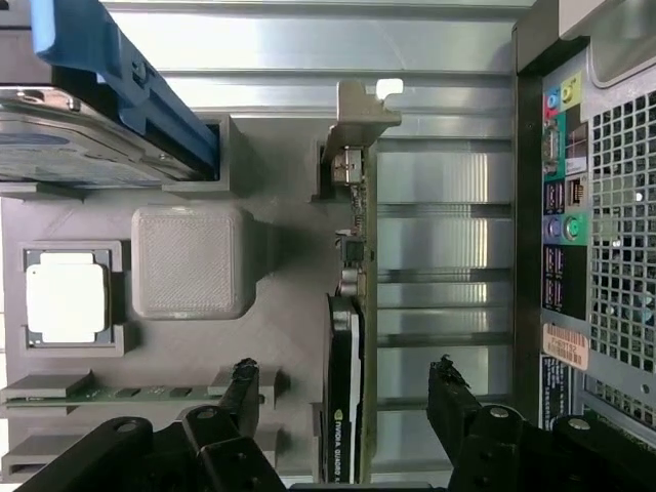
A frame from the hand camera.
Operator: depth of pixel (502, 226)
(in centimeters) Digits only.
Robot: 24.7
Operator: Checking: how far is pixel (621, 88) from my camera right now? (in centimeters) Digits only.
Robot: 17.1
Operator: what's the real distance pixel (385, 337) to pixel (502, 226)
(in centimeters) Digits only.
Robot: 9.9
